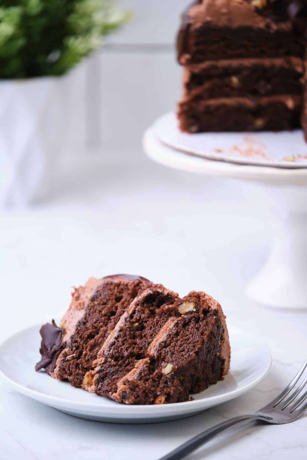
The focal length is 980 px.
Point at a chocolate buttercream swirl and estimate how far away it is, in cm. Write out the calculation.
Location: (50, 346)
Opposite edges: (46, 371), (54, 319)
Apparent span = sqrt((54 - 46)**2 + (371 - 319)**2) = 53 px
Actual span ~ 3.3 cm
Distance from the camera = focal length * actual span / apparent span = 980 * 3.3 / 53 = 61.0 cm
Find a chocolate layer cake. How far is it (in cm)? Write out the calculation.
Location: (137, 341)
Opposite edges: (42, 337), (229, 345)
Apparent span = sqrt((229 - 42)**2 + (345 - 337)**2) = 187 px
Actual span ~ 11.6 cm
Distance from the camera = focal length * actual span / apparent span = 980 * 11.6 / 187 = 60.8 cm
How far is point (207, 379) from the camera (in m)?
0.595
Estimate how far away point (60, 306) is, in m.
0.794
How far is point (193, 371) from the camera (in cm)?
58.4
